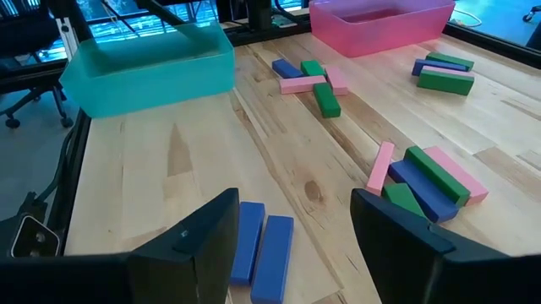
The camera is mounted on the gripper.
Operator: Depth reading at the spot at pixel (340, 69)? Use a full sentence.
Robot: Along the camera's viewing axis, the spot at pixel (340, 69) is 19.9 inches out.
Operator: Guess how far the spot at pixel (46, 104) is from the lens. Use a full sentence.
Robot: The distance from the camera to the spot at pixel (46, 104) is 85.0 inches.
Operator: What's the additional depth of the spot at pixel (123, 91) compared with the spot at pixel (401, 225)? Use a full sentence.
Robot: How much farther the spot at pixel (123, 91) is than the spot at pixel (401, 225) from the camera: 13.2 inches.
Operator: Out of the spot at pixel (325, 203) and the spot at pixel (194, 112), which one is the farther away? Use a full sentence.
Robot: Between the spot at pixel (325, 203) and the spot at pixel (194, 112), the greater distance from the camera belongs to the spot at pixel (194, 112).
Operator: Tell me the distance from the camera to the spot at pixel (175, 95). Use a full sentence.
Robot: From where the picture was taken, the spot at pixel (175, 95) is about 17.4 inches away.
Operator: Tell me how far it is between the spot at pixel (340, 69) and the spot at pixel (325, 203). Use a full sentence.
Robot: From the spot at pixel (340, 69) to the spot at pixel (325, 203) it is 12.1 inches.
